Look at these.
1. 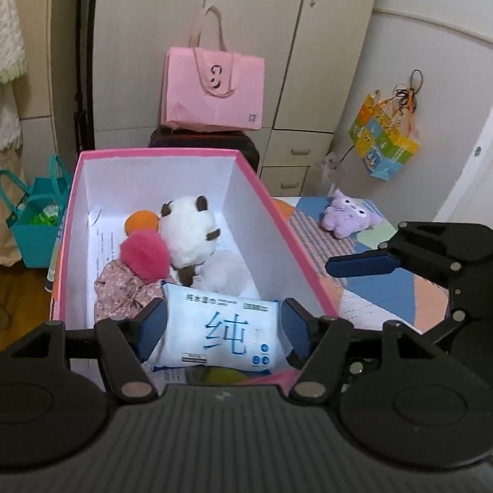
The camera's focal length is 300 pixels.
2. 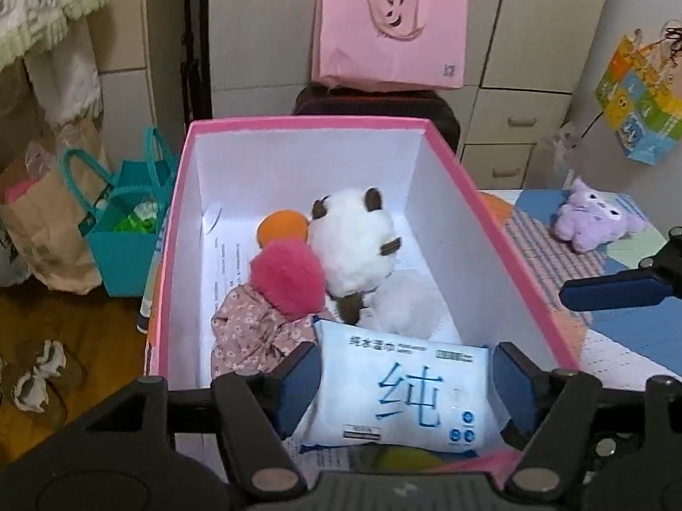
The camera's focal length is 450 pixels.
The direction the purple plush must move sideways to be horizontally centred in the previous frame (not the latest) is left.
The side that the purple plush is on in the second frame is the right.
